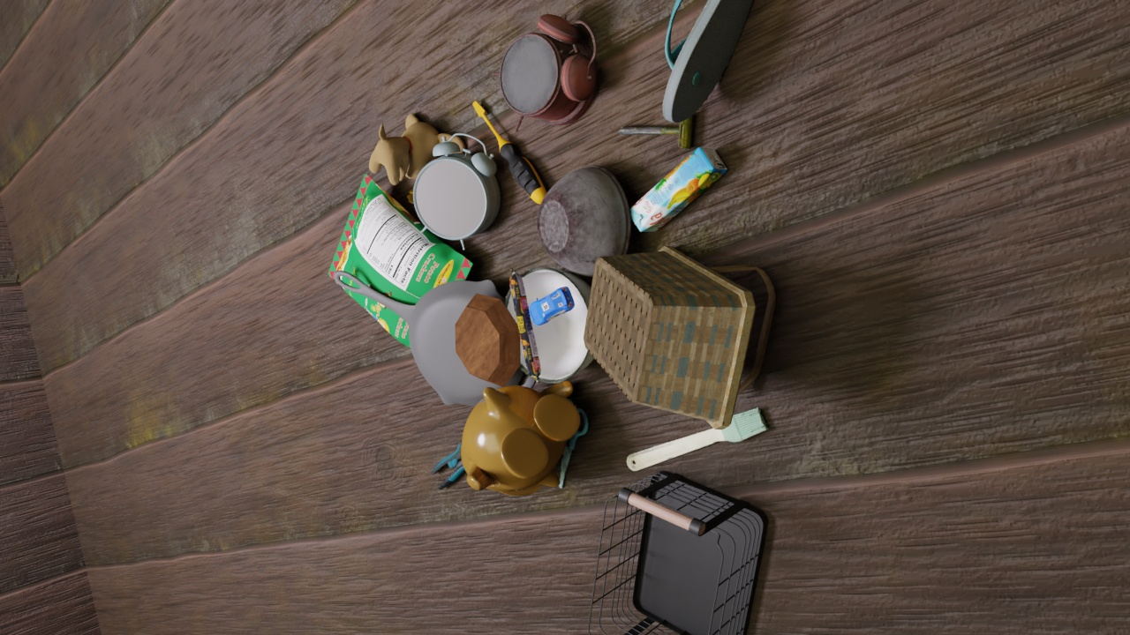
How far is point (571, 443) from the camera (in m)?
1.137
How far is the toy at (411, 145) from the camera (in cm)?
121.3
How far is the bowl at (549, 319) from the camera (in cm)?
108.6
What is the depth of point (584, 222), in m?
0.995
